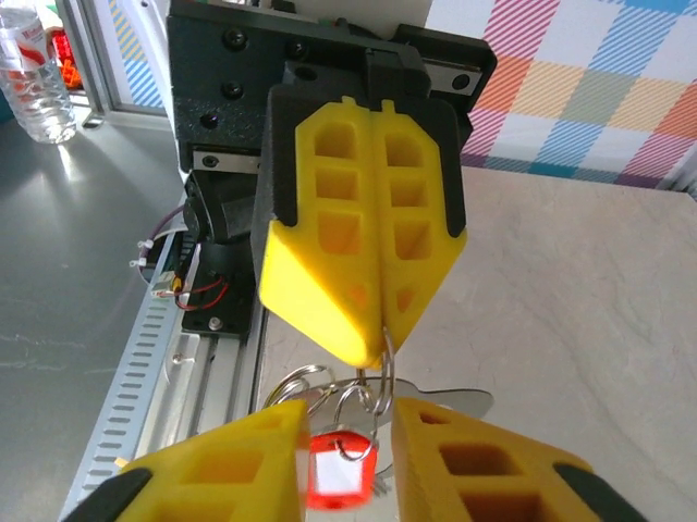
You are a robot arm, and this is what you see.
farther from lens, point (352,137) or point (35,176): Point (35,176)
depth of point (598,71): 0.648 meters
camera-to-point (81,36) distance: 0.589 meters
distance from camera to point (444,286): 0.535 meters
camera range to point (460,430): 0.074 meters
distance point (598,71) to point (81,36): 0.757 meters
point-to-point distance point (460,430)–point (35,176): 0.658 meters
d(point (497,207), point (352,137)): 0.595 meters
